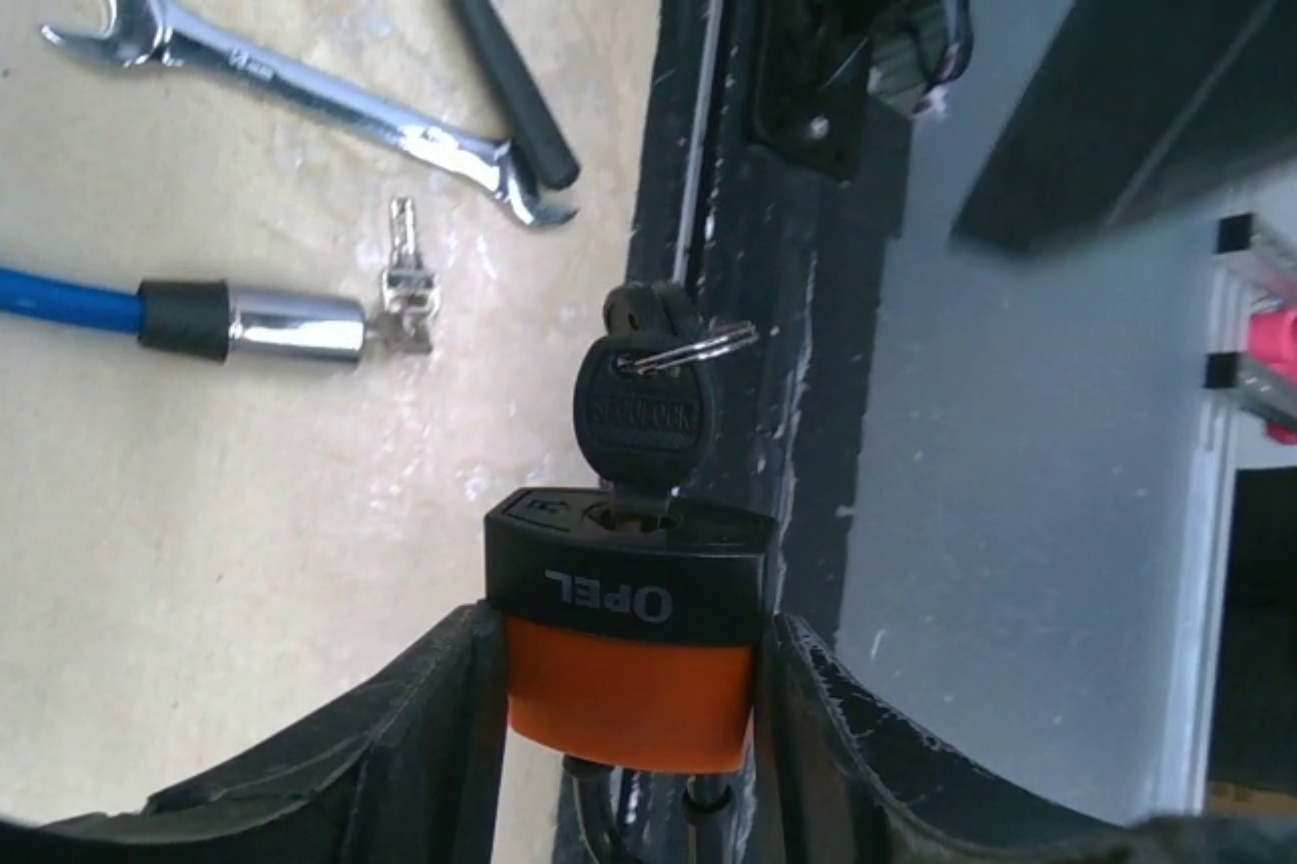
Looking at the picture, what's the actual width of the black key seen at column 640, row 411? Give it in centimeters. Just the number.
2.1
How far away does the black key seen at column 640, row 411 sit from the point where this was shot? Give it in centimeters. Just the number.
13.0
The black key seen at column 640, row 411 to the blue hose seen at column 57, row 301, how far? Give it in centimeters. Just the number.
19.0
